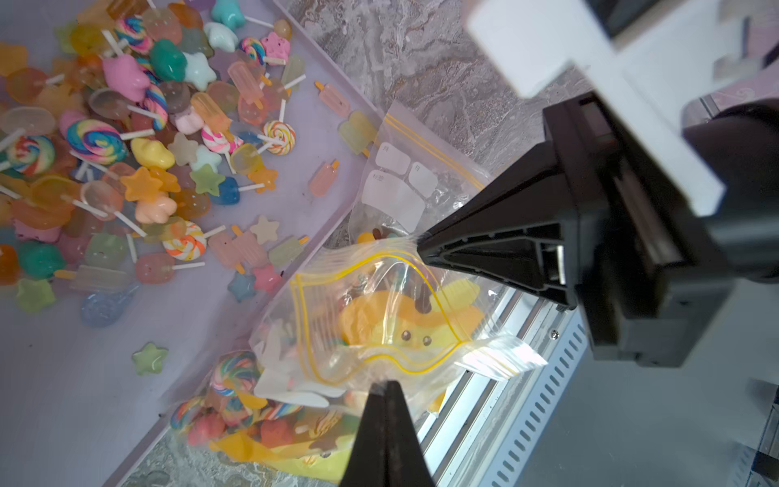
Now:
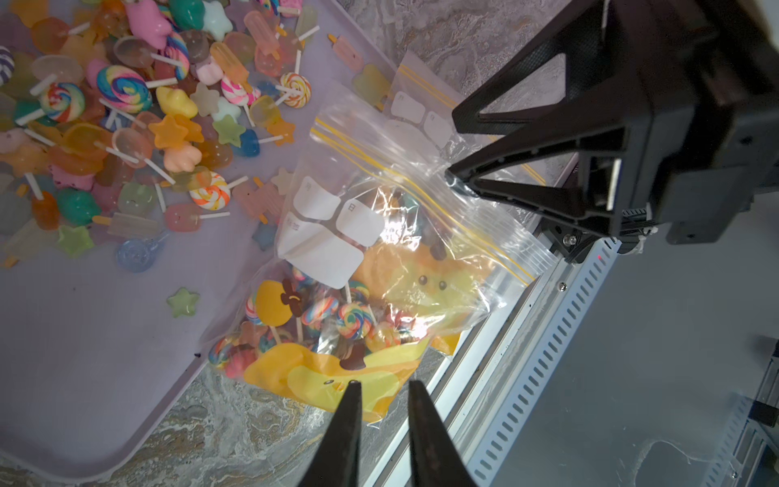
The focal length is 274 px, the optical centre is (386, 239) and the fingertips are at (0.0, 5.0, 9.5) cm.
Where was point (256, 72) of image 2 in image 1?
[238, 121]
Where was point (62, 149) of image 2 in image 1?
[26, 202]
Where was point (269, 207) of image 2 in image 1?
[247, 256]
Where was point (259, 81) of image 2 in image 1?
[240, 131]
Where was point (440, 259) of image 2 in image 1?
[425, 312]
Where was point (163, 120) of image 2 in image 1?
[136, 173]
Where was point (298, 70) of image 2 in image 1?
[282, 118]
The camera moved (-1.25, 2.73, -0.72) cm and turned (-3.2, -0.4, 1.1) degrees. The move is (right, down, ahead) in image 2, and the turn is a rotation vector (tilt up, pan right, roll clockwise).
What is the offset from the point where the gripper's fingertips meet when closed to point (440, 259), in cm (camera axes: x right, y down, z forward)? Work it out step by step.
Match in image 1: (425, 312)
Lens distortion: small, but non-square pixels can throw off triangulation
Depth ≈ 18.2 cm
Right of the camera = (x − centre x) × depth ÷ focal length = (440 − 386) × 18.2 ÷ 274 = 3.6 cm
Down from the camera = (y − centre y) × depth ÷ focal length = (259 − 239) × 18.2 ÷ 274 = 1.3 cm
Offset = (right, down, depth) − fingertips = (3.6, 1.3, 18.2) − (0.0, 5.0, 9.5) = (3.6, -3.7, 8.7) cm
Between the fingers? no
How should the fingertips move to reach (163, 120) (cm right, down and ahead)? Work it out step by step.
Match in image 1: (136, 173)
Lens distortion: small, but non-square pixels can throw off triangulation
Depth ≈ 18.2 cm
Right of the camera ≈ -14.9 cm
Down from the camera ≈ -7.4 cm
Offset = (right, down, depth) − fingertips = (-14.9, -7.4, 18.2) − (0.0, 5.0, 9.5) = (-14.9, -12.4, 8.7) cm
Between the fingers? no
